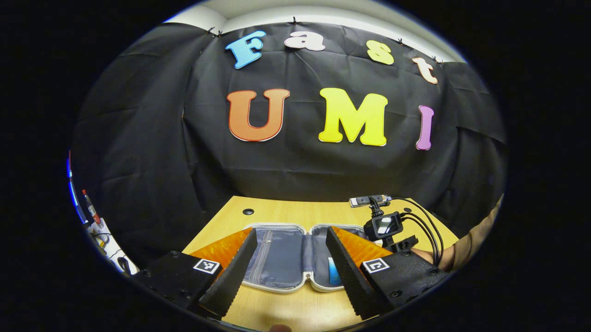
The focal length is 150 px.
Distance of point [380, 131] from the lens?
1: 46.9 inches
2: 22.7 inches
2
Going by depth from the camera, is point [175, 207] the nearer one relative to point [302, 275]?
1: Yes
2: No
2
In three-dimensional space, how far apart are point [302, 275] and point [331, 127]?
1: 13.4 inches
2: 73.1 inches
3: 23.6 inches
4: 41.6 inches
3
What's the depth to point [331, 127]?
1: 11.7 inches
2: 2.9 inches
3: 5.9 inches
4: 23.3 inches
4
